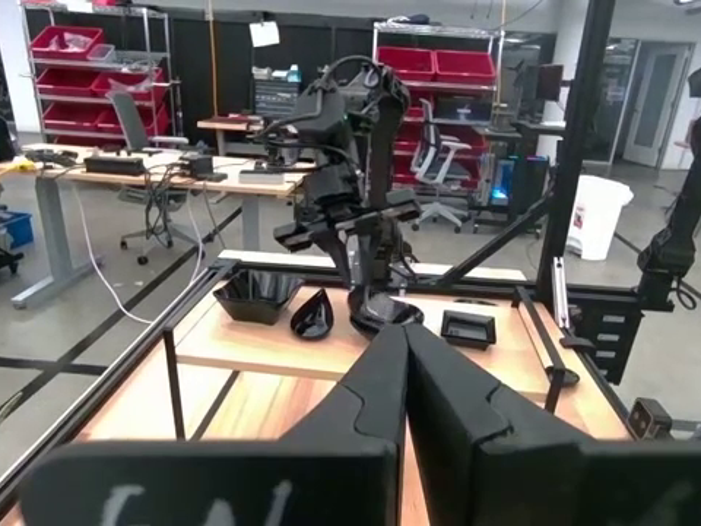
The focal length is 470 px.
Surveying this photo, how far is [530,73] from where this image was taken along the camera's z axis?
3.634 metres

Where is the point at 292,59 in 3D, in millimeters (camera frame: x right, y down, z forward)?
(-460, -1630, 3803)

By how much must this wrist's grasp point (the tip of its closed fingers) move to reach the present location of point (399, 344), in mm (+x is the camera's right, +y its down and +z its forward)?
(-4, -4, -16)

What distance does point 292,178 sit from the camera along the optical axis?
2.225 metres

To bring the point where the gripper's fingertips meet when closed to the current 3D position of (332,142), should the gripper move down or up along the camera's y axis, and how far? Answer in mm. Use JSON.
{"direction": "up", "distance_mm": 161}

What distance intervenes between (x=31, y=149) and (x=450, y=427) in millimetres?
2969

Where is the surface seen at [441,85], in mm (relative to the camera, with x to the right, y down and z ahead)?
(715, -1387, 3681)

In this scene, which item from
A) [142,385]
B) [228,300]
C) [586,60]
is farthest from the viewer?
[586,60]

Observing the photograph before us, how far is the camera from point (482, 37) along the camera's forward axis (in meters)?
3.676

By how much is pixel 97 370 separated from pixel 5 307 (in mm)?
885

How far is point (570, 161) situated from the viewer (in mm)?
899

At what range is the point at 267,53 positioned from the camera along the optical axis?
380.0 cm

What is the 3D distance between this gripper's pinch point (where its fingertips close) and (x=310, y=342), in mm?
431

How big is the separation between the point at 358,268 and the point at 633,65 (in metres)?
5.327

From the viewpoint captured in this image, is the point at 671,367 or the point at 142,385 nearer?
the point at 142,385

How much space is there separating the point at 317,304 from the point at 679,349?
2.600 metres

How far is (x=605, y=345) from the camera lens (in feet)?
3.255

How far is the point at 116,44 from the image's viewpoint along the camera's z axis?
3864 millimetres

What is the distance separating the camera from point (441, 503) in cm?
7.8

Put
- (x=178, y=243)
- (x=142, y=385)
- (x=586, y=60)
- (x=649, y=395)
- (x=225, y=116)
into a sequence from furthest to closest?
(x=225, y=116) → (x=178, y=243) → (x=649, y=395) → (x=586, y=60) → (x=142, y=385)

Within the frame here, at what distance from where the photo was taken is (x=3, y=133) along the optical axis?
232.1 centimetres

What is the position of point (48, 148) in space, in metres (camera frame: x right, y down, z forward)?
(-1.569, -0.597, 2.494)

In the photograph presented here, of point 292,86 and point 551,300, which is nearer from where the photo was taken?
point 551,300

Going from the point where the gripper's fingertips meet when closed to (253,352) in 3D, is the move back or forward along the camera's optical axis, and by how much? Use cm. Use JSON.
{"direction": "forward", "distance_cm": 40.2}

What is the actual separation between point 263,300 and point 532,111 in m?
3.685

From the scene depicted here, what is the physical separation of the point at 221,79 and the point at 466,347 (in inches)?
152.85
